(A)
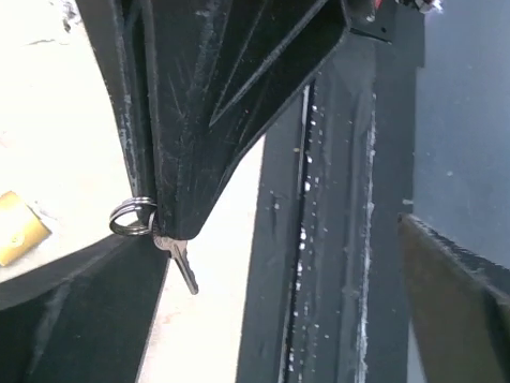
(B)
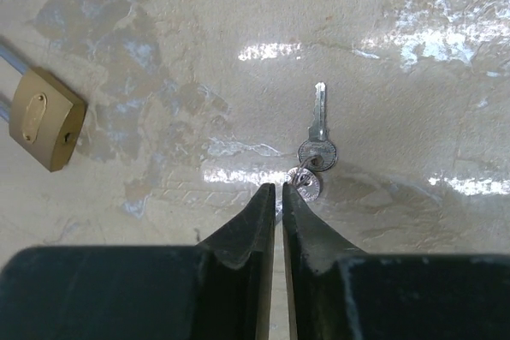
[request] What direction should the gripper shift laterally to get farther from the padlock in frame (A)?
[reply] right
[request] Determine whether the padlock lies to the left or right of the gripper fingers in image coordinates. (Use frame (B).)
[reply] left
